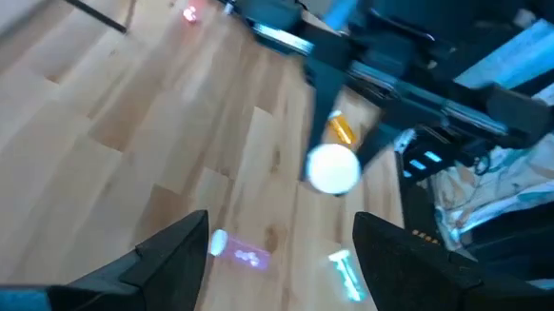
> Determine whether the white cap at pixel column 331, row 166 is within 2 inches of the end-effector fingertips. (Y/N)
N
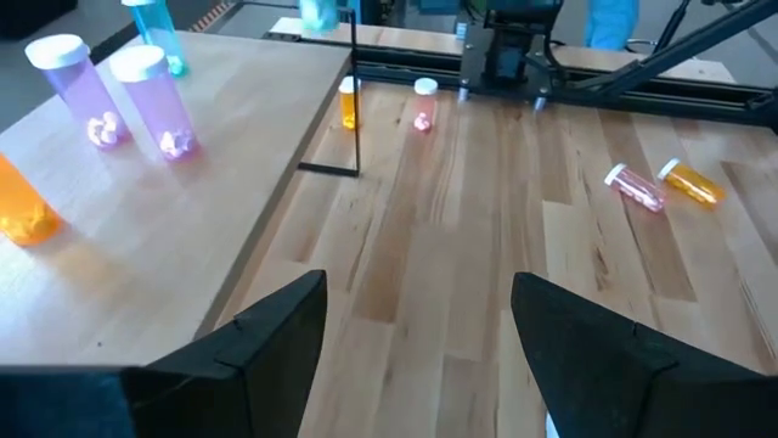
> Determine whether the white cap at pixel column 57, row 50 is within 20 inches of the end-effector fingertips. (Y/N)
Y
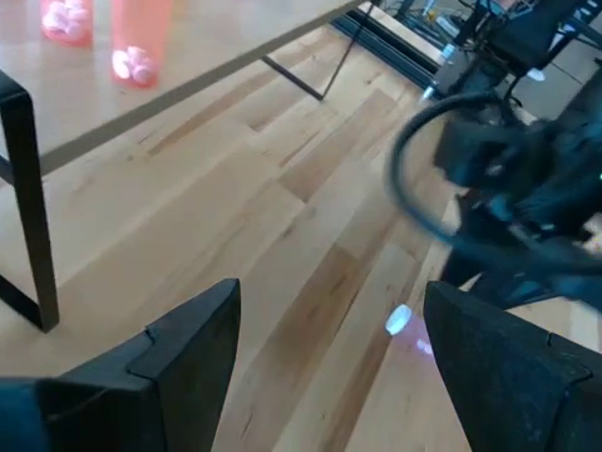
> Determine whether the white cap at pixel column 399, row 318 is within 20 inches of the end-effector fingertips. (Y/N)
Y
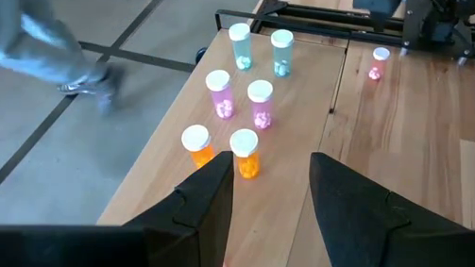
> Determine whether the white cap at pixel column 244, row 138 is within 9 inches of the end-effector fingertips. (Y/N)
Y
